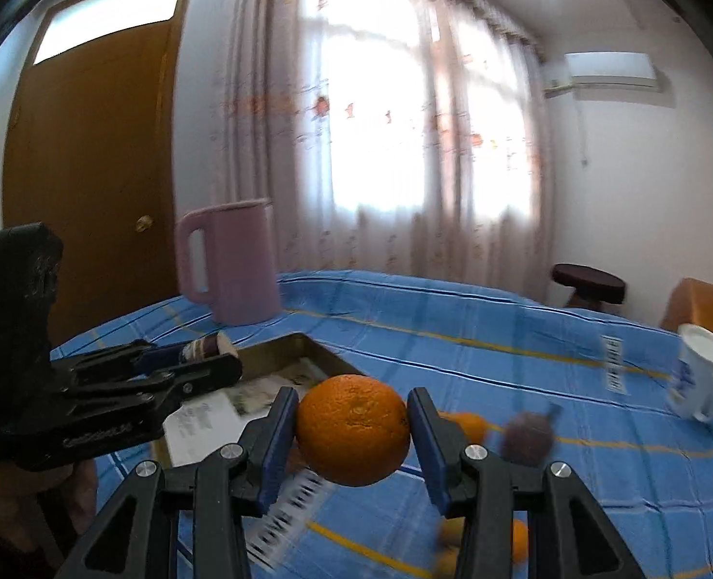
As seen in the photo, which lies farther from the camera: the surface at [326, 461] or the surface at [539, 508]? surface at [326, 461]
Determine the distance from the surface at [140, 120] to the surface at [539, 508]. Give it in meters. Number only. 1.346
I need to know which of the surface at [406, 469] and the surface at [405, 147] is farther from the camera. surface at [405, 147]
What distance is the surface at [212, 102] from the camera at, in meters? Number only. 0.832
